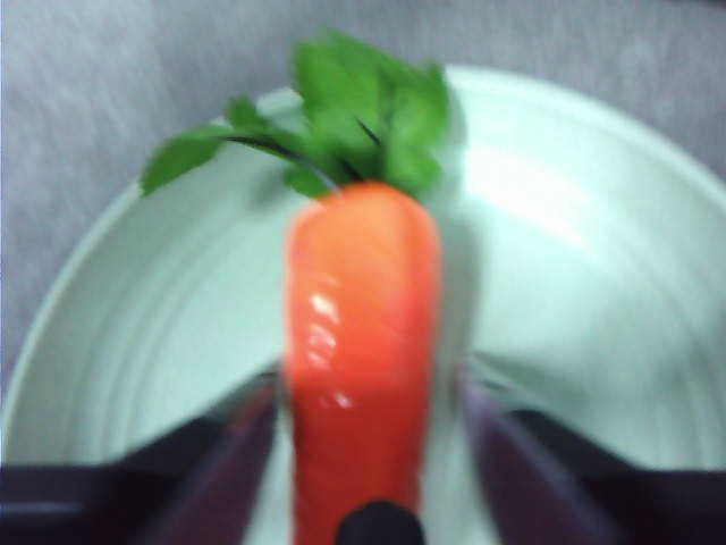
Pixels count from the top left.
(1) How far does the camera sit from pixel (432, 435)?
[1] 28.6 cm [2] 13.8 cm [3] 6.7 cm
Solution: [2] 13.8 cm
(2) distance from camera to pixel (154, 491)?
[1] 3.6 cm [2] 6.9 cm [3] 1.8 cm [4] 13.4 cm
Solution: [2] 6.9 cm
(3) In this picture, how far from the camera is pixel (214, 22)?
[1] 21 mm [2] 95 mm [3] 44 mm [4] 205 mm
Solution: [4] 205 mm
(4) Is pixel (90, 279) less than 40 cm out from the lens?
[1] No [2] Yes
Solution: [2] Yes
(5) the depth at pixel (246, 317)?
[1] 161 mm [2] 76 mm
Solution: [1] 161 mm
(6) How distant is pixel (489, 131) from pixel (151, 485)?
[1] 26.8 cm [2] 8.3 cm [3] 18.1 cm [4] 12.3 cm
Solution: [4] 12.3 cm
